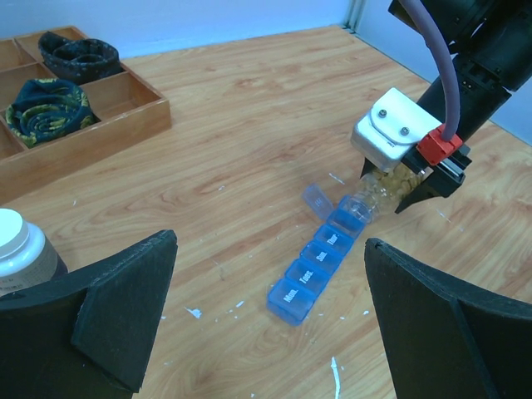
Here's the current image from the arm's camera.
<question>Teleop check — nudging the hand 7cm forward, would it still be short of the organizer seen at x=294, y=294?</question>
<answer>No.</answer>
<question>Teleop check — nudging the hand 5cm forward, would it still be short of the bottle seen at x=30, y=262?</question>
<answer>No.</answer>
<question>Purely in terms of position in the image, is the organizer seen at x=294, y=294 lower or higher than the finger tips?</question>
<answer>In the image, the organizer seen at x=294, y=294 appears lower than the finger tips.</answer>
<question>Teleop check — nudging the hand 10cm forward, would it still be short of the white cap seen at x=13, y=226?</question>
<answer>No.</answer>
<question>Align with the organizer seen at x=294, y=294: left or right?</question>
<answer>Right, judging by the image.</answer>
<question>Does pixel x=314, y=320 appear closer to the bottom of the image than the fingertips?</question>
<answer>Yes.</answer>
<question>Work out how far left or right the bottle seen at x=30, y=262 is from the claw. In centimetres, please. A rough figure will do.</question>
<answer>It comes to 18cm left.</answer>
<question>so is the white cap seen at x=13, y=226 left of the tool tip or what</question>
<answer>Yes.</answer>
